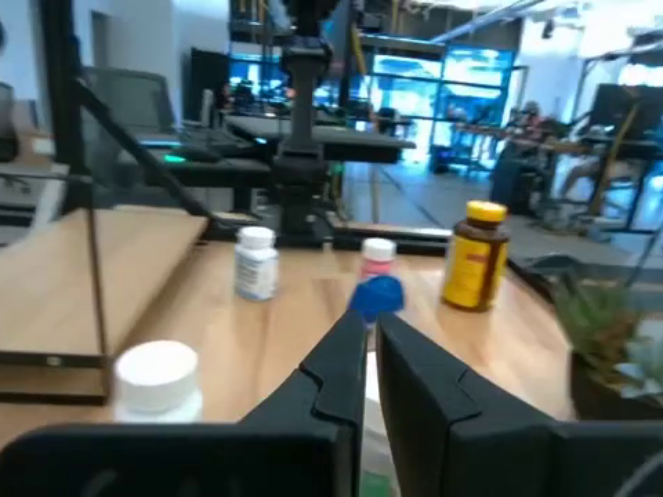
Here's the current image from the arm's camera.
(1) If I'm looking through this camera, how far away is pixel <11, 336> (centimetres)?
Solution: 35.1 cm
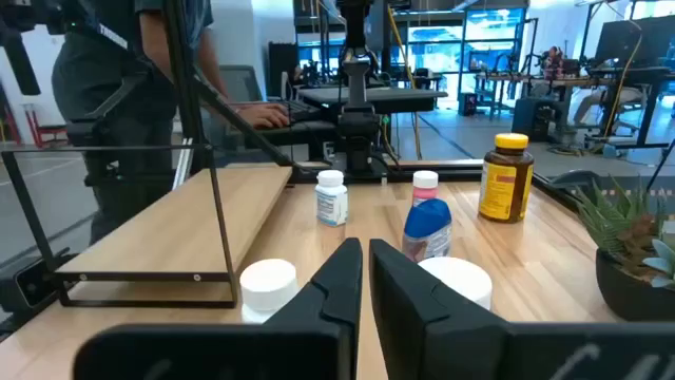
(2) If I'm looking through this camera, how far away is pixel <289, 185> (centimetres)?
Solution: 76.6 cm
